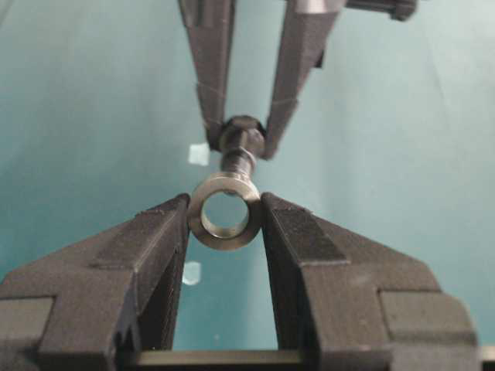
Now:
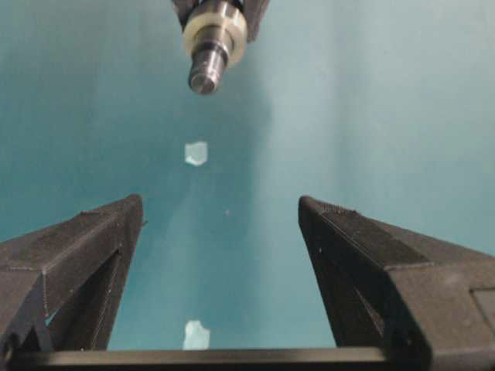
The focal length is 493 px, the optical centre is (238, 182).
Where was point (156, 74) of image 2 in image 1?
[162, 180]
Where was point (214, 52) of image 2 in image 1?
[243, 158]
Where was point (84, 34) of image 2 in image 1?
[96, 135]
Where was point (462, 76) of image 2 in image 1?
[451, 209]
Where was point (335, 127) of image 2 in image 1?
hidden
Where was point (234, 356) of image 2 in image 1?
on the gripper
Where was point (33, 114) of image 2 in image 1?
[35, 206]
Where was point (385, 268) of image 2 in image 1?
on the gripper
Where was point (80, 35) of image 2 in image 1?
[92, 135]
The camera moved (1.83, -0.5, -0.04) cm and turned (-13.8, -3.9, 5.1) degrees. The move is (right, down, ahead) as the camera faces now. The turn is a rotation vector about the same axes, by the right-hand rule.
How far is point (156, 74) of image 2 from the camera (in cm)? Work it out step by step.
Match in image 1: (162, 180)
Lens distortion: small
With the camera's turn undone = (162, 180) rotated by (13.8, 3.9, -5.1) degrees = (189, 65)
Shift in x = 189 - 156 = 33 px
Pixels from centre = 189 - 238 = -49 px
Depth = (focal length · move right - pixels from centre · move ahead) / shift = (493 · 1.83 - (-49) · (-0.04)) / 33 = (902.19 - 1.96) / 33 = 900.23 / 33 = 27.3 cm
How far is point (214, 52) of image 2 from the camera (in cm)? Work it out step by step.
Match in image 1: (243, 158)
Lens distortion: small
With the camera's turn undone = (243, 158) rotated by (13.8, 3.9, -5.1) degrees = (270, 33)
Shift in x = 270 - 214 = 56 px
Pixels from centre = 270 - 238 = 32 px
Depth = (focal length · move right - pixels from centre · move ahead) / shift = (493 · 1.83 - 32 · (-0.04)) / 56 = (902.19 - (-1.28)) / 56 = 903.47 / 56 = 16.1 cm
